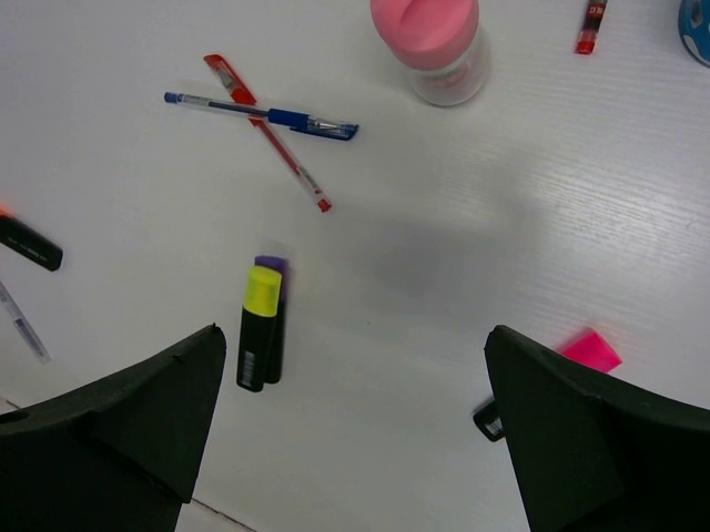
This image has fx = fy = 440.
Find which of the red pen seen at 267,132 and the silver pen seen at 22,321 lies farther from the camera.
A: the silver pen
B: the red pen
A: the silver pen
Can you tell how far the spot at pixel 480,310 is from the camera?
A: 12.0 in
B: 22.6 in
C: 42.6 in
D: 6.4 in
A: 12.0 in
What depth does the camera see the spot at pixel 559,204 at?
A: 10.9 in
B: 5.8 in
A: 10.9 in
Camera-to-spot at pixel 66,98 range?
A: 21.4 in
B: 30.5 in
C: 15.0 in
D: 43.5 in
C: 15.0 in
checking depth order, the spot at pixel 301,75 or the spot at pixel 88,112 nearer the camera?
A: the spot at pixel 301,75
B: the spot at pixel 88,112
A: the spot at pixel 301,75
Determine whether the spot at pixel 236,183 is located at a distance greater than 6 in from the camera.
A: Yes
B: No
A: Yes
